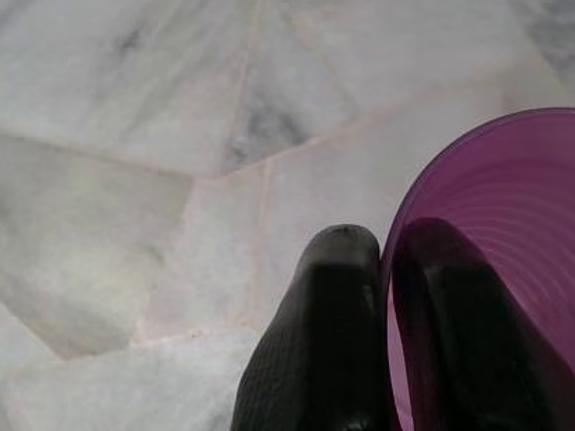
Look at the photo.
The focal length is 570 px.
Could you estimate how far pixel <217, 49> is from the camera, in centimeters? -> Roughly 78.5 cm.
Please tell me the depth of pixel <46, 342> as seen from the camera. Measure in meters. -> Roughly 0.783 m.
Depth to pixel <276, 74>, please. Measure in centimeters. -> Roughly 76.2 cm.
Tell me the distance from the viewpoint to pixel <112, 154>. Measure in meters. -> Roughly 0.798 m.
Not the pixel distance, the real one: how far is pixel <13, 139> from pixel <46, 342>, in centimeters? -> Roughly 29.1 cm.
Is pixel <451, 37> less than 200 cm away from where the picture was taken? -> Yes.
